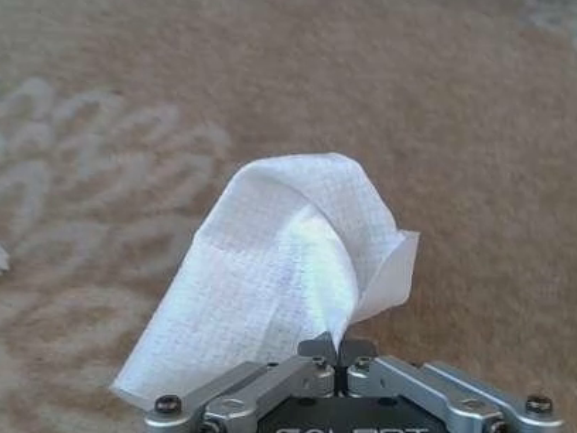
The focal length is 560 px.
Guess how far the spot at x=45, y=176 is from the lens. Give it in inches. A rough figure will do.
13in.

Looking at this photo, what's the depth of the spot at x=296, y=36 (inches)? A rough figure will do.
19in.

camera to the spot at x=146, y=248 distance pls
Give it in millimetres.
300mm.

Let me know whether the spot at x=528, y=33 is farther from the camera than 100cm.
Nope.

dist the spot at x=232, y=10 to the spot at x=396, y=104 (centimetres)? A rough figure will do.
19cm.

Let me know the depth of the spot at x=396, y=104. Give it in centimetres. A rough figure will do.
42cm.

